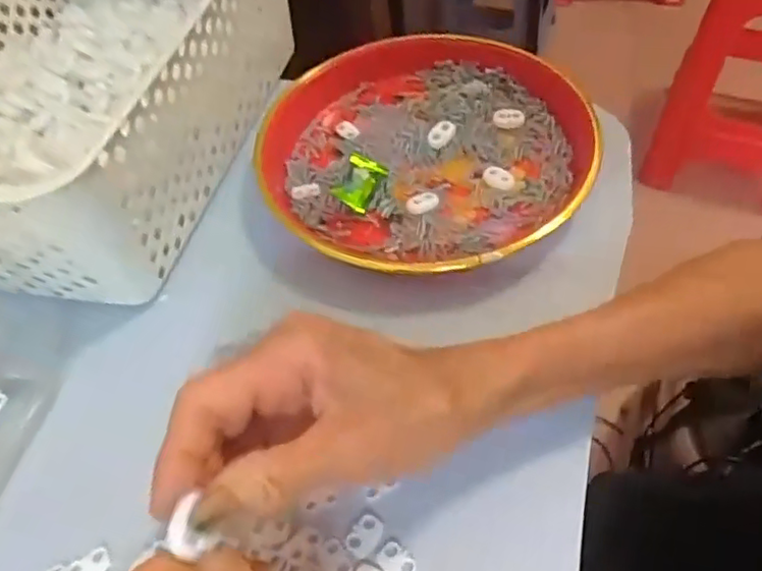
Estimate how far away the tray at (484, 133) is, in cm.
42.5
